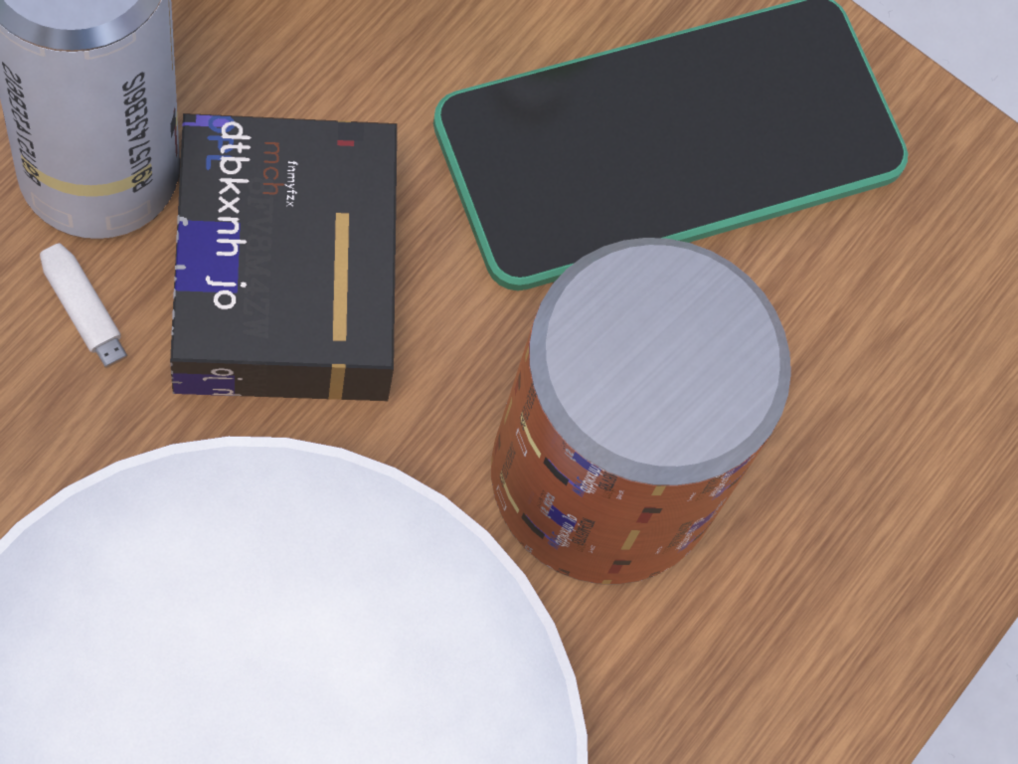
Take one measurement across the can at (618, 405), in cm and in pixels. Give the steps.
Real size ≈ 7.2 cm
Edges: (517, 372), (757, 452)
Apparent size = √((757 - 517)² + (452 - 372)²) = 253 px
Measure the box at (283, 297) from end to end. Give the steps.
Real size ≈ 9.0 cm
Edges: (280, 397), (290, 119)
Apparent size = √((290 - 280)² + (397 - 119)²) = 278 px
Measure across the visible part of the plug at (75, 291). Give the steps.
Real size ≈ 4.5 cm
Edges: (49, 247), (117, 362)
Apparent size = √((117 - 49)² + (362 - 247)²) = 134 px
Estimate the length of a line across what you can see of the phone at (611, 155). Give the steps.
Real size ≈ 15.3 cm
Edges: (460, 199), (875, 79)
Apparent size = √((875 - 460)² + (199 - 79)²) = 432 px
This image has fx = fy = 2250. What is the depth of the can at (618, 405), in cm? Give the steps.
Depth = focal length · real size / apparent size = 2250 · 7.2 / 253 = 64.0 cm
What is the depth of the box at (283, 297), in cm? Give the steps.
Depth = focal length · real size / apparent size = 2250 · 9.0 / 278 = 72.8 cm
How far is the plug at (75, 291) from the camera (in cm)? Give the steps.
Depth = focal length · real size / apparent size = 2250 · 4.5 / 134 = 75.6 cm
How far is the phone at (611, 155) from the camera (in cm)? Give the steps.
Depth = focal length · real size / apparent size = 2250 · 15.3 / 432 = 79.7 cm
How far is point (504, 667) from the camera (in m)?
0.671
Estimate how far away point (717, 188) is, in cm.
75.7
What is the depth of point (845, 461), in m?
0.737
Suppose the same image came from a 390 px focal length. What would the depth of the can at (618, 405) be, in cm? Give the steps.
Depth = focal length · real size / apparent size = 390 · 7.2 / 253 = 11.1 cm
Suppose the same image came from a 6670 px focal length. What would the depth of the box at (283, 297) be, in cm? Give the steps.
Depth = focal length · real size / apparent size = 6670 · 9.0 / 278 = 215.9 cm
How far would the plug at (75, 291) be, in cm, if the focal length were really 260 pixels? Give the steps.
Depth = focal length · real size / apparent size = 260 · 4.5 / 134 = 8.7 cm
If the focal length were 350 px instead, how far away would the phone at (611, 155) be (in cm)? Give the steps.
Depth = focal length · real size / apparent size = 350 · 15.3 / 432 = 12.4 cm
